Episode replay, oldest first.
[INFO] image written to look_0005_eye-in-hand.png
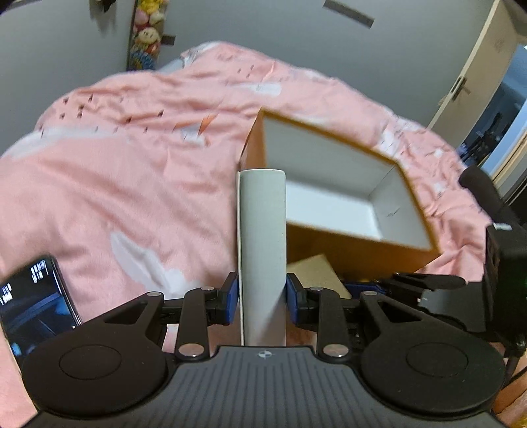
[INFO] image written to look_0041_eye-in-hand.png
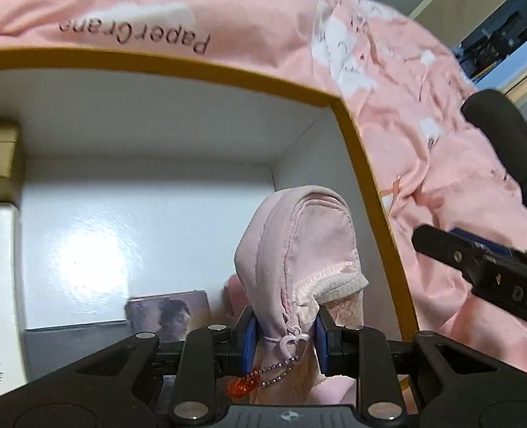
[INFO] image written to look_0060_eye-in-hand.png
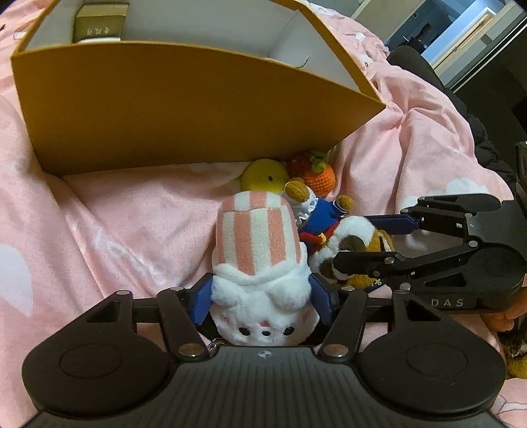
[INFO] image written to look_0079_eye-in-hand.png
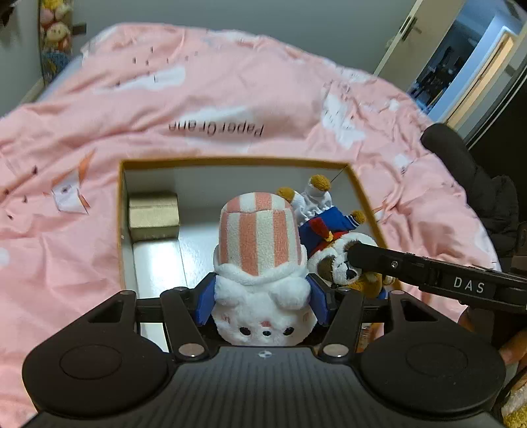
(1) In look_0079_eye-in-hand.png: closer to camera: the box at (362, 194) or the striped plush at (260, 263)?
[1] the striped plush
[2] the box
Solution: [1] the striped plush
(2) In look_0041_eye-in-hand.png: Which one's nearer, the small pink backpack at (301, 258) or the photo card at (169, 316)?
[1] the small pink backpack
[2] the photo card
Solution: [1] the small pink backpack
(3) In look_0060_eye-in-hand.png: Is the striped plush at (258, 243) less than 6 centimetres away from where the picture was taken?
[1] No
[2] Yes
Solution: [1] No
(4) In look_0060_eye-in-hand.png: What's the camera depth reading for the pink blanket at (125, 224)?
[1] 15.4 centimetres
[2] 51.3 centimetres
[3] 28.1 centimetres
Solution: [1] 15.4 centimetres
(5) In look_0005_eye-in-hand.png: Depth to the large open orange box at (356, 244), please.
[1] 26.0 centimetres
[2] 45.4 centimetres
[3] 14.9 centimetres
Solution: [1] 26.0 centimetres
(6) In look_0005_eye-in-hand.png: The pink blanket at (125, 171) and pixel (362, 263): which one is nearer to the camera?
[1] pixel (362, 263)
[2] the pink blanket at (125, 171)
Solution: [2] the pink blanket at (125, 171)
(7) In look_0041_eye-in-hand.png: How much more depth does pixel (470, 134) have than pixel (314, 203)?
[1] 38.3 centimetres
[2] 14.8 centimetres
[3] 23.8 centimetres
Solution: [1] 38.3 centimetres
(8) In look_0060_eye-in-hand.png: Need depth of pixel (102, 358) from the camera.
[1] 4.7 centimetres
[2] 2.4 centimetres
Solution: [1] 4.7 centimetres
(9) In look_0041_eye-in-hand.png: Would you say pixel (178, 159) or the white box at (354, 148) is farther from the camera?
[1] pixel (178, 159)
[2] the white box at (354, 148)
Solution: [1] pixel (178, 159)
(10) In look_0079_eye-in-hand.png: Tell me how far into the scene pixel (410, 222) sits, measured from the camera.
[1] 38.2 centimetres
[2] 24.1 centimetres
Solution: [1] 38.2 centimetres
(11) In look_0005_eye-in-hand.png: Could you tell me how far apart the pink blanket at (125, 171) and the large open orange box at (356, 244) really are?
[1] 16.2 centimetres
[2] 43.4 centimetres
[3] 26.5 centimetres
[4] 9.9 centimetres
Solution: [3] 26.5 centimetres
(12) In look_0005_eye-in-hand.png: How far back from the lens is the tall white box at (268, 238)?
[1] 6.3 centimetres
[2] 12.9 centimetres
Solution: [2] 12.9 centimetres
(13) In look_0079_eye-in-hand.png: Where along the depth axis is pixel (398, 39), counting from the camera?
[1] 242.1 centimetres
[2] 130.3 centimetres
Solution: [2] 130.3 centimetres
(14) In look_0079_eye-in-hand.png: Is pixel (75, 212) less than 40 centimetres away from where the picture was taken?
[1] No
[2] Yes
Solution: [2] Yes
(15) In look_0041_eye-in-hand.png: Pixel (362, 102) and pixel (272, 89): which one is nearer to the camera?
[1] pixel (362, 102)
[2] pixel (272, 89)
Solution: [2] pixel (272, 89)
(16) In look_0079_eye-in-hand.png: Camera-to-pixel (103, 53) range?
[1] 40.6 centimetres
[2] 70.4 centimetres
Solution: [1] 40.6 centimetres
